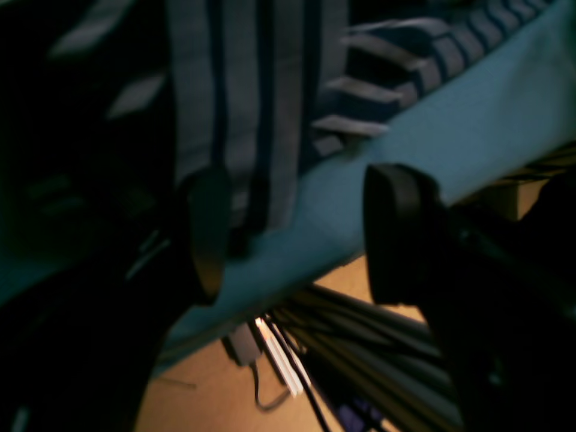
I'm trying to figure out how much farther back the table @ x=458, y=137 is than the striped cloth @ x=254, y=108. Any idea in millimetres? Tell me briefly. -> Roughly 89 millimetres.
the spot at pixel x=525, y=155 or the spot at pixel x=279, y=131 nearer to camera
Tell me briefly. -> Should be the spot at pixel x=279, y=131.
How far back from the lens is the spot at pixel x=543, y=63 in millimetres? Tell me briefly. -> 290 millimetres, roughly.
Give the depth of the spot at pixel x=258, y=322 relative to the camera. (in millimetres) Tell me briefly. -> Roughly 967 millimetres.
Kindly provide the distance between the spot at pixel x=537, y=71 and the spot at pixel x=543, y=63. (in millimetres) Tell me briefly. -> About 12 millimetres.
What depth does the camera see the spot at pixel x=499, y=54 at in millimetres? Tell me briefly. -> Roughly 271 millimetres.
